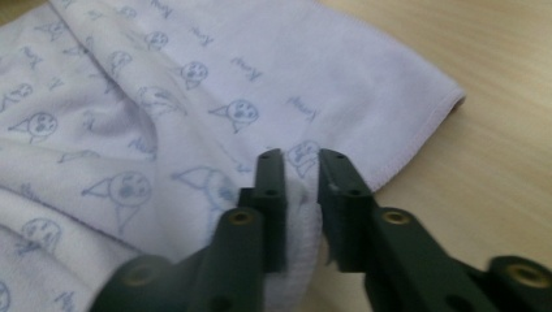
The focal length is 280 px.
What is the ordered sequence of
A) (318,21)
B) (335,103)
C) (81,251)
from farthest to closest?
(318,21) > (335,103) > (81,251)

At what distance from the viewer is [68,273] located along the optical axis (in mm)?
118

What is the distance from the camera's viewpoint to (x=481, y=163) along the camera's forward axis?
139 mm

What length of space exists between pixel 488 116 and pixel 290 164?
0.11 metres

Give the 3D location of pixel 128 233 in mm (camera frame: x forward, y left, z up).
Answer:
(123, 64, -34)

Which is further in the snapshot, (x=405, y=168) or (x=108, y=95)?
(x=108, y=95)

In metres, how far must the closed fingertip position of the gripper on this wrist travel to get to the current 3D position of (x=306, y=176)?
0.01

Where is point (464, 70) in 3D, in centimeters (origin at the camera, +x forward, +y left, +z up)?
(16.9, -11.3, 5.1)

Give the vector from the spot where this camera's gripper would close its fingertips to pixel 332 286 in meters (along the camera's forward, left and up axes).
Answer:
(0.014, -0.017, -0.052)

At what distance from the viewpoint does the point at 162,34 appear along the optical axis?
0.22 metres

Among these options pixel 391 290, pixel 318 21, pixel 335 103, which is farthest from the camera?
pixel 318 21

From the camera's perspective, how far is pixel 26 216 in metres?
0.14

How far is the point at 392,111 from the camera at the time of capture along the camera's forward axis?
0.481ft

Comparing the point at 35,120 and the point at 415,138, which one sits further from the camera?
the point at 35,120

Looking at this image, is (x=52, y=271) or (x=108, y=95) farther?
(x=108, y=95)

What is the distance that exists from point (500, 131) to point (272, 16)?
16.2cm

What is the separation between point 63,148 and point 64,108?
3.3 cm

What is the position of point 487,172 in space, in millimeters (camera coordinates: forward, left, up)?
(136, -103, -8)

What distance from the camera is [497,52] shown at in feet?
0.56

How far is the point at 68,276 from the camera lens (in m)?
0.12

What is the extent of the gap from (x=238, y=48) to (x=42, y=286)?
6.58 inches

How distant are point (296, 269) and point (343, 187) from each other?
31 millimetres

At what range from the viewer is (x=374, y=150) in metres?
0.13

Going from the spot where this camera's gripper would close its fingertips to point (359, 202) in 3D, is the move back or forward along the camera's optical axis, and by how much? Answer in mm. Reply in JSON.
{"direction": "back", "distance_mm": 38}

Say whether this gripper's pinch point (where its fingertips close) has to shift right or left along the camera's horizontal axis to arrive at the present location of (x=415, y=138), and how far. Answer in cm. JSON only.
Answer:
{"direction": "right", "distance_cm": 5.5}

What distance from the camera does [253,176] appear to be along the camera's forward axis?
5.03 inches

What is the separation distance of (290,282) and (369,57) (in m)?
0.14
